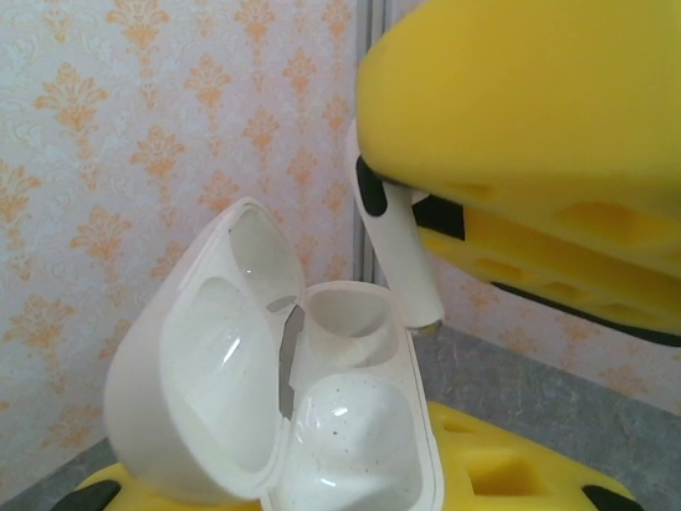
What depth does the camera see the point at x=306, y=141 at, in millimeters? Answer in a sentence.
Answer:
The point at x=306, y=141 sits about 654mm away.
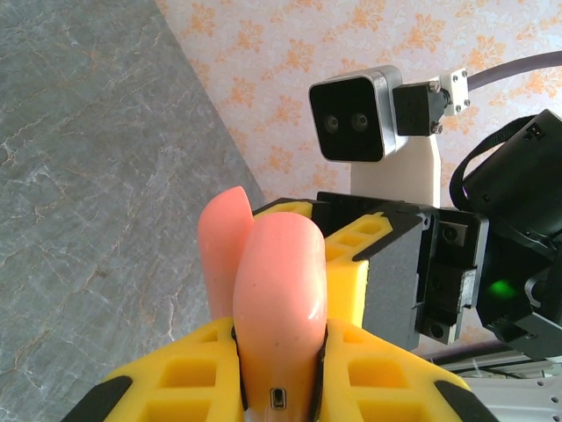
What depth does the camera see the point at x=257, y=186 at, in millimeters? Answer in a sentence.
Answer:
The point at x=257, y=186 sits about 626mm away.
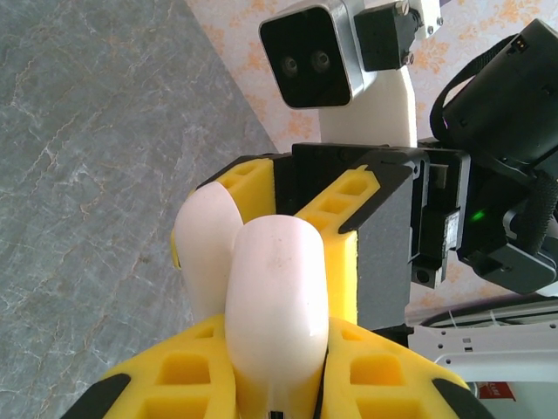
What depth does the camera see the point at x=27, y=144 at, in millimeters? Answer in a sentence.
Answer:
The point at x=27, y=144 sits about 287mm away.
